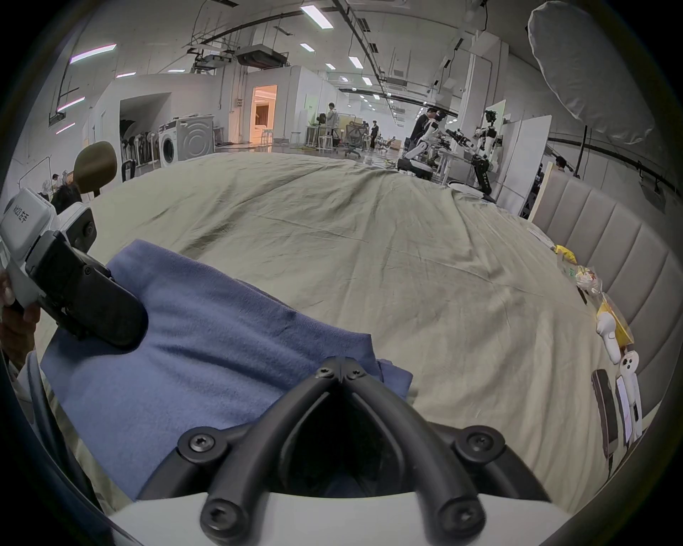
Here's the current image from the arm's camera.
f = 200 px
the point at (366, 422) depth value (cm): 7
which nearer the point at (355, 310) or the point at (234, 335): point at (234, 335)
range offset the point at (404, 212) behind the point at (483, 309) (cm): 19
